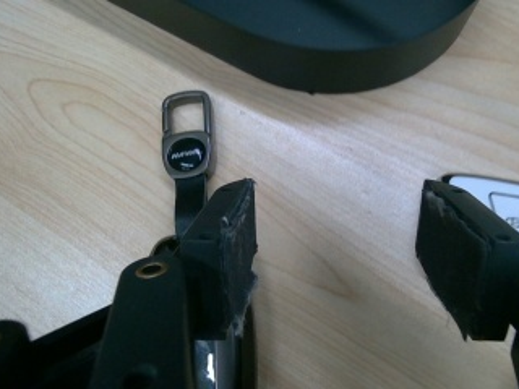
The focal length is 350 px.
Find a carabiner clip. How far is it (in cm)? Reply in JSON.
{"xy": [187, 146], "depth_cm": 14.5}
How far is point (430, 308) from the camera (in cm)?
13.5
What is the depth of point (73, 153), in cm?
15.3
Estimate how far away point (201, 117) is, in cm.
15.9
